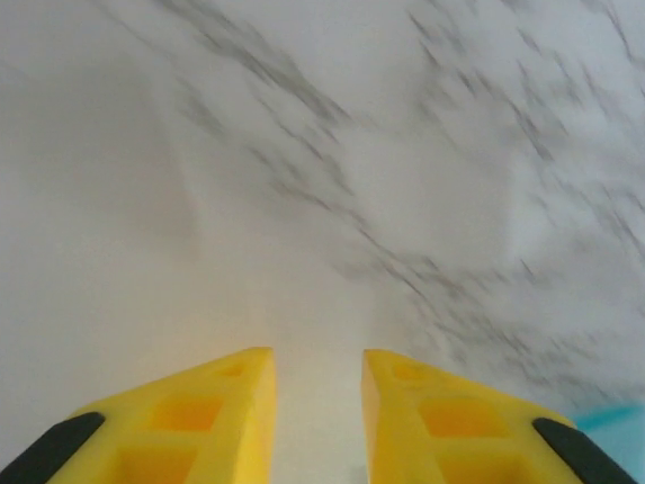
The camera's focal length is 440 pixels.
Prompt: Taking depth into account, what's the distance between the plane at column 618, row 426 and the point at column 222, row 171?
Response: Around 14.8cm, point to point.

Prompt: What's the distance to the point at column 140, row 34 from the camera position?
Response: 8.3cm or so.

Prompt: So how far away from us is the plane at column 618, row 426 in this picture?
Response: About 14.4cm.

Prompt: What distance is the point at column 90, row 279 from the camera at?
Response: That's 8.5cm.

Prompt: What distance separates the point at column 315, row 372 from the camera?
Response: Around 10.4cm.

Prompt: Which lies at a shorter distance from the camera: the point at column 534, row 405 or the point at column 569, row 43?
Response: Closer: the point at column 534, row 405

